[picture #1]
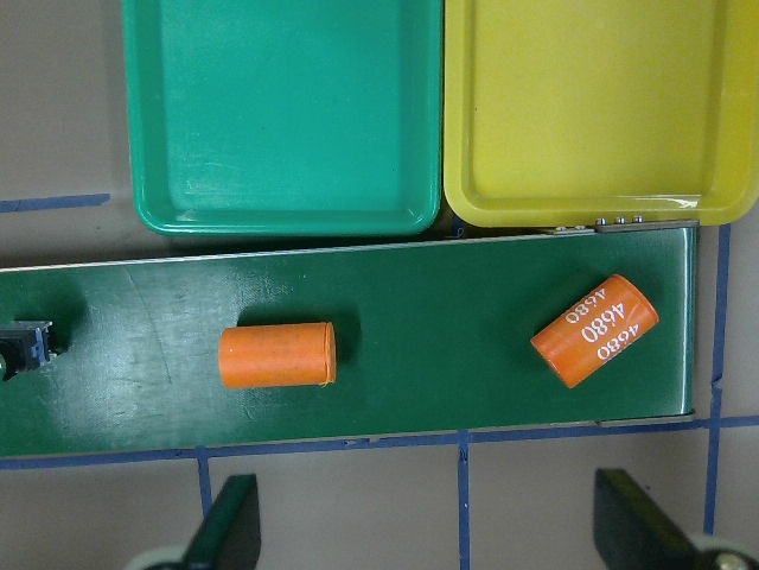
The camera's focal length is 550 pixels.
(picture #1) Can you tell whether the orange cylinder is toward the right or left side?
Right.
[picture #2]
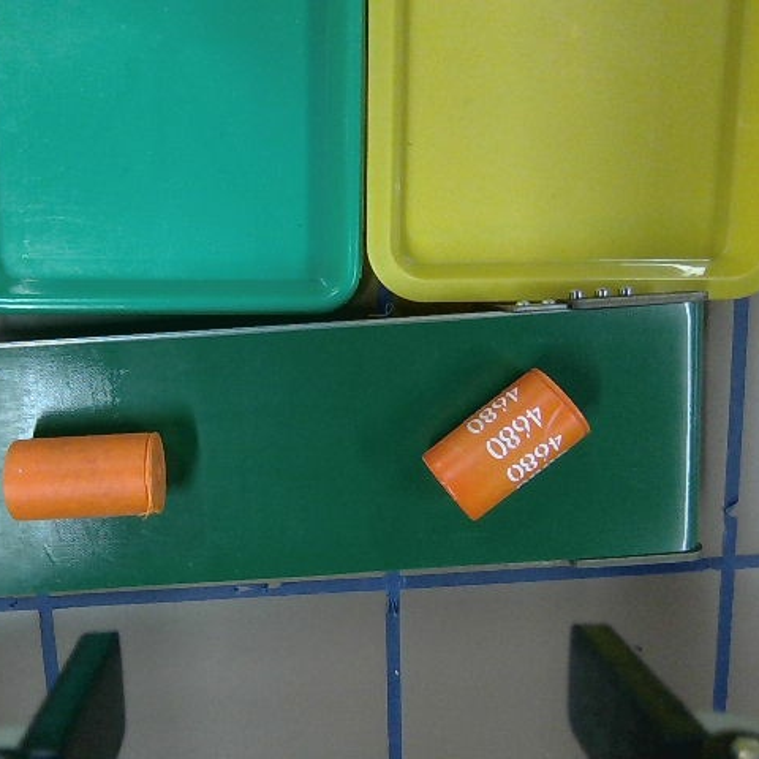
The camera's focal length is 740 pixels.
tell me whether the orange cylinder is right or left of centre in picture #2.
Right.
